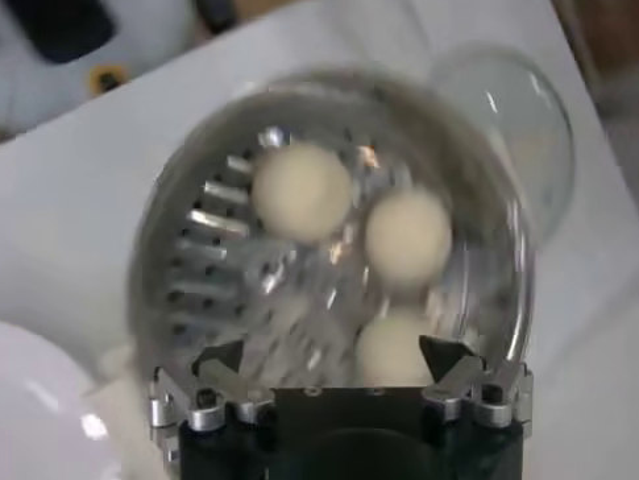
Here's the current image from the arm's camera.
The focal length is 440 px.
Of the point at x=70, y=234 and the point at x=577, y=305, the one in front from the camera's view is the point at x=70, y=234.
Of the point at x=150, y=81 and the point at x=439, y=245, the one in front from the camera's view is the point at x=439, y=245.
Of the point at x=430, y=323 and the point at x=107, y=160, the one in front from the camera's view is the point at x=430, y=323.
